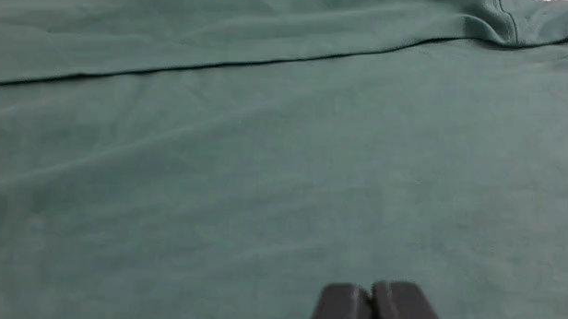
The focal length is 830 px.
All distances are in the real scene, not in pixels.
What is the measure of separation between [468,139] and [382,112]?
52mm

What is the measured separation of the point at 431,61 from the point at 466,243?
0.501 ft

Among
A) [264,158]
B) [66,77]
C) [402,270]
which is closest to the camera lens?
[402,270]

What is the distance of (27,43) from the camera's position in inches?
21.04

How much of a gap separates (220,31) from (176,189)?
0.148 metres

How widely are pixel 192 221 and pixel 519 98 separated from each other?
7.34 inches

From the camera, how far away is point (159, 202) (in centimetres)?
40.3

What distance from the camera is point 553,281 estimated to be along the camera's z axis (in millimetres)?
334

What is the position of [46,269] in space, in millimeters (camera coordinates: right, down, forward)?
(-103, 48, 375)

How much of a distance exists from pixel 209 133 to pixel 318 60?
91mm

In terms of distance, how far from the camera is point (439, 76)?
1.528 feet

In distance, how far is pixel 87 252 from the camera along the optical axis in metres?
0.381

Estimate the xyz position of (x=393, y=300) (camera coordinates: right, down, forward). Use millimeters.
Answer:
(14, 18, 108)

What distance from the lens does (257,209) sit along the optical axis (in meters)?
0.393

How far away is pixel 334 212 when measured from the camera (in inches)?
15.13

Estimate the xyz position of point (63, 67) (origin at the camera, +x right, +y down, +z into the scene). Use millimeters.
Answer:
(-132, -55, 511)

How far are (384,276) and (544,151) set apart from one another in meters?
0.113

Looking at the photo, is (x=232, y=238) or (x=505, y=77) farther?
(x=505, y=77)

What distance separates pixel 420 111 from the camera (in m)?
0.441

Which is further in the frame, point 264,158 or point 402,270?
point 264,158

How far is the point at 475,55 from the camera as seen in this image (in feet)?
1.573

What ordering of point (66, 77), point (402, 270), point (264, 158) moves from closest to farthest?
point (402, 270), point (264, 158), point (66, 77)

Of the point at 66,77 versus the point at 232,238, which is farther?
the point at 66,77
